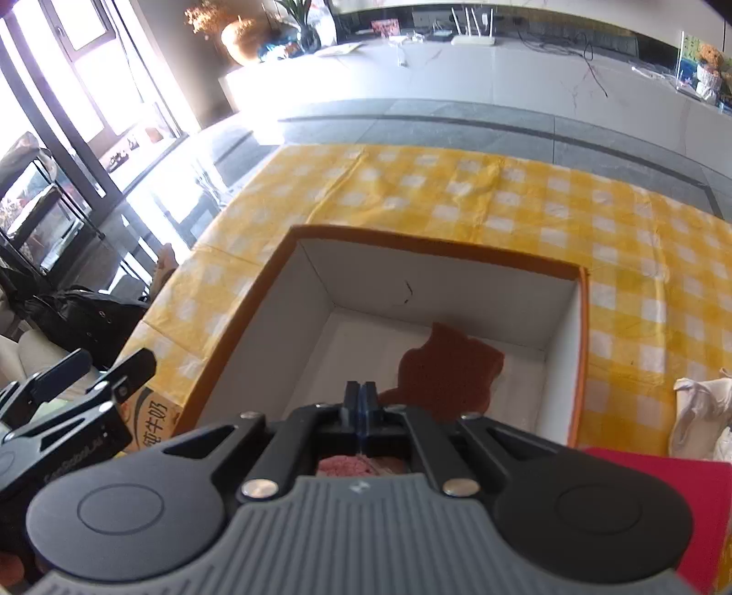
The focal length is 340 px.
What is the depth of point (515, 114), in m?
1.23
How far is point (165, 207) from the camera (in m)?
1.47
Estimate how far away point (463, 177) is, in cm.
41.7
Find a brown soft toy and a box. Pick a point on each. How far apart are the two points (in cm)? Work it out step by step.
Brown soft toy: pixel (451, 373), depth ≈ 24.8 cm
Box: pixel (256, 311), depth ≈ 23.4 cm
Difference in the image plane ≈ 14.8 cm
Depth difference = 24.8 - 23.4 = 1.4 cm
Distance = √(difference in the image plane² + depth difference²) = √(14.8² + 1.4²) = 14.9 cm
